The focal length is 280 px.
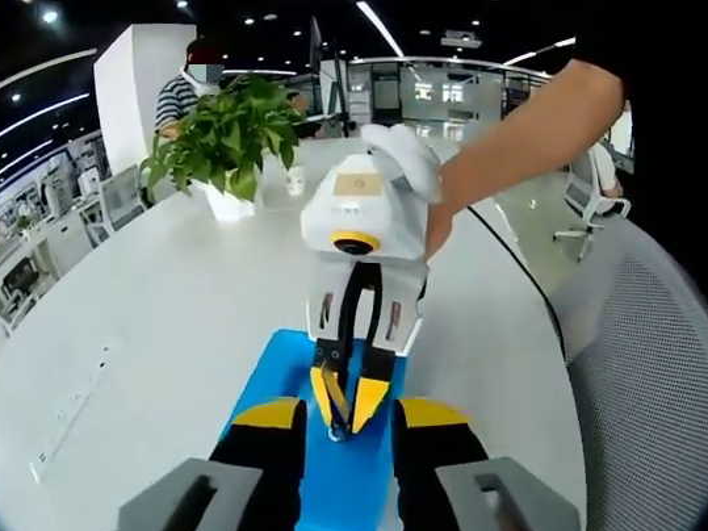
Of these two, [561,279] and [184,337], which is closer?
[184,337]

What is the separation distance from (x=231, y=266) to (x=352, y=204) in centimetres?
37.9

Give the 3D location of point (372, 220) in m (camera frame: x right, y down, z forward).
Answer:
(0.009, -0.022, 0.135)

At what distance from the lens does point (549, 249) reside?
1754 mm

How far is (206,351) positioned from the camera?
0.951ft

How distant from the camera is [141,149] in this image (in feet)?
7.126

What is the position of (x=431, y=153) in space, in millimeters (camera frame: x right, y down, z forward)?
(43, -62, 139)

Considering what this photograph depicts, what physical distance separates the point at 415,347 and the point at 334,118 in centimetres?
181.0

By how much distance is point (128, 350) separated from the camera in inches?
11.23

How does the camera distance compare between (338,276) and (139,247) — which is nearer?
(338,276)

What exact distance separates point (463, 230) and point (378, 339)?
37.8 cm

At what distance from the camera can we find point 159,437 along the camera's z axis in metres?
0.189

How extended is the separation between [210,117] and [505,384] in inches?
25.49

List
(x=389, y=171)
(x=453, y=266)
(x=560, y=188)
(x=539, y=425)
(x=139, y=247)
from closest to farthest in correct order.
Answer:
(x=389, y=171), (x=539, y=425), (x=453, y=266), (x=139, y=247), (x=560, y=188)

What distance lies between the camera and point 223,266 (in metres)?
0.450

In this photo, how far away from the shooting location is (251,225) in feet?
1.909

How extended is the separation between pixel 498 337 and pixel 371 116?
615.3 cm

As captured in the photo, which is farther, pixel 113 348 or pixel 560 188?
pixel 560 188

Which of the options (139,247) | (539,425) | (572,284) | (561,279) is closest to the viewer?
(539,425)

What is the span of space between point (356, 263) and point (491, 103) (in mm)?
6231

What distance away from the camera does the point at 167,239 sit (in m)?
0.581

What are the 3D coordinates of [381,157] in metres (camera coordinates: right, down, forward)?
(0.015, -0.060, 0.144)

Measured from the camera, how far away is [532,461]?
15.4 centimetres
